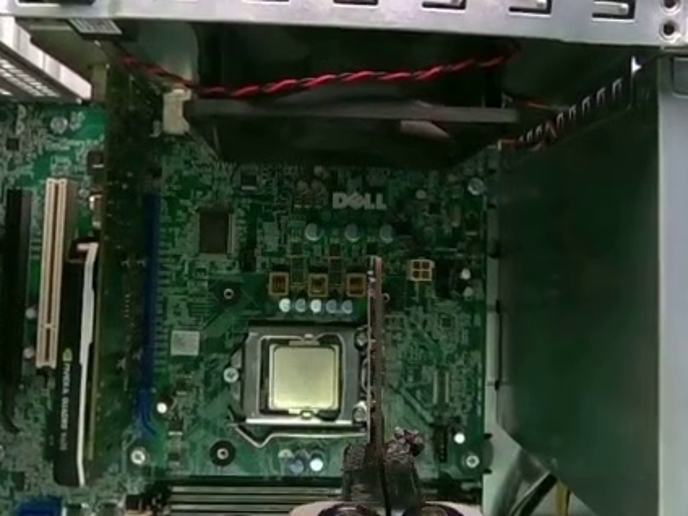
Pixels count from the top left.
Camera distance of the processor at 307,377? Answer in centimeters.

I'd estimate 30.6 cm.

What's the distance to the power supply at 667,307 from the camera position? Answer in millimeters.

Somewhere near 175 mm.

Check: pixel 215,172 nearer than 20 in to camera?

Yes

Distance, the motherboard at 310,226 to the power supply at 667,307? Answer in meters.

My estimate is 0.167 m.

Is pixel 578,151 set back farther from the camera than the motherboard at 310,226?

No

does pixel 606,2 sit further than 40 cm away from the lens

No

